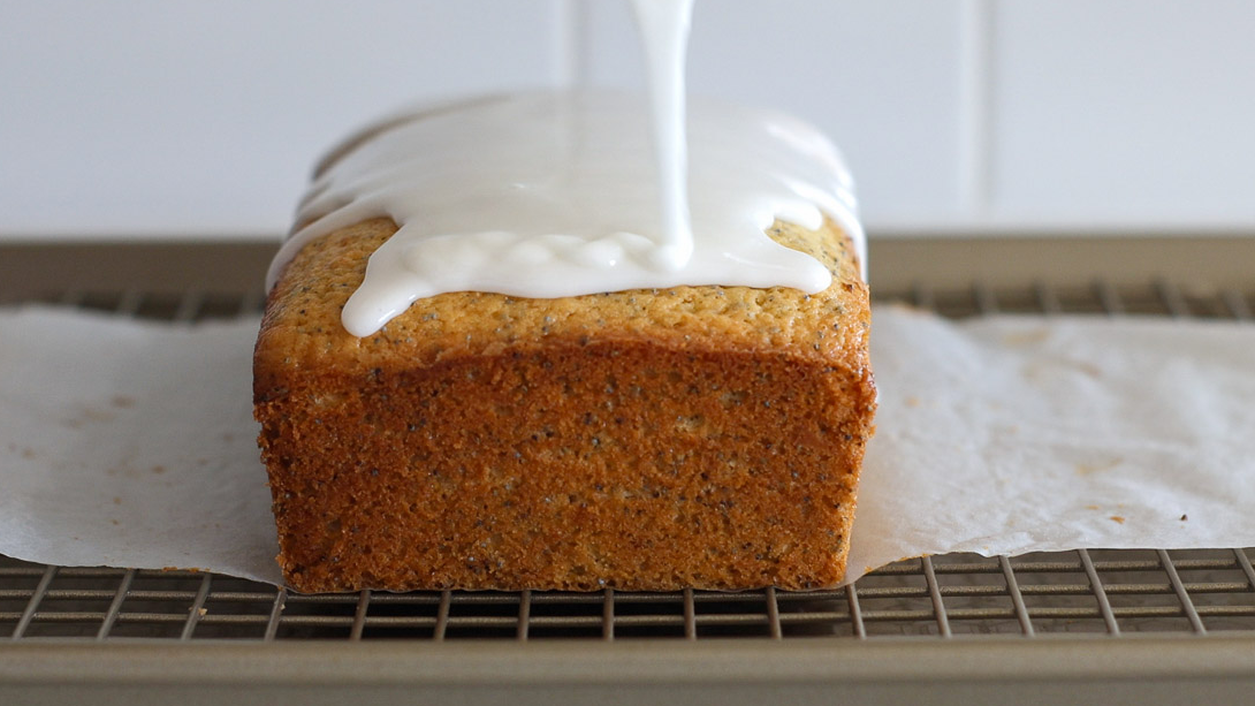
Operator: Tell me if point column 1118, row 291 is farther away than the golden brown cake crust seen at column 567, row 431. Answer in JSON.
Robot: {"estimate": true}
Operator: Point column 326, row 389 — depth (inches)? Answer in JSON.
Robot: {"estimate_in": 15.9}
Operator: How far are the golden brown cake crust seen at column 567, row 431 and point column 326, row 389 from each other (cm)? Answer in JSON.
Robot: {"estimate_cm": 4.3}
